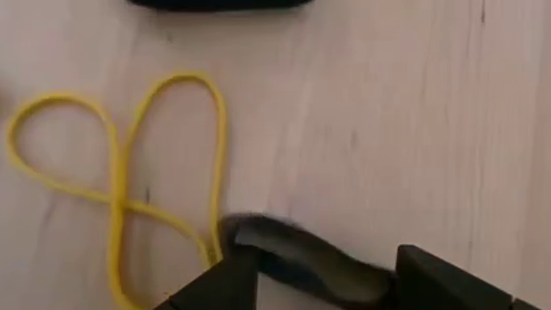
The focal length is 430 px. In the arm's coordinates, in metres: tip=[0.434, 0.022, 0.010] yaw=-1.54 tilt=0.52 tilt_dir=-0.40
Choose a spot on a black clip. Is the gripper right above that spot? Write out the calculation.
Black clip: at (314, 264)
Going straight down, the gripper lands at: (323, 262)
Offset right in the picture ≈ -0.003 m
Offset up in the picture ≈ -0.001 m
Picture right, in the arm's axes = (cos(yaw), sin(yaw)) = (cos(-1.54), sin(-1.54)) = (0.031, -1.000)
Picture up, in the arm's axes = (-sin(yaw), cos(yaw)) = (1.000, 0.031)
Move = offset right × picture right + offset up × picture up = -0.003 × (0.031, -1.000) + (-0.001) × (1.000, 0.031) = (-0.001, 0.003) m
Target = tip + move = (0.434, 0.022) + (-0.001, 0.003) = (0.433, 0.025) m
Length of the move = √((-0.001)² + 0.003²) = 0.003 m
Lined up (within 0.02 m)? 0.003 < 0.02, so yes
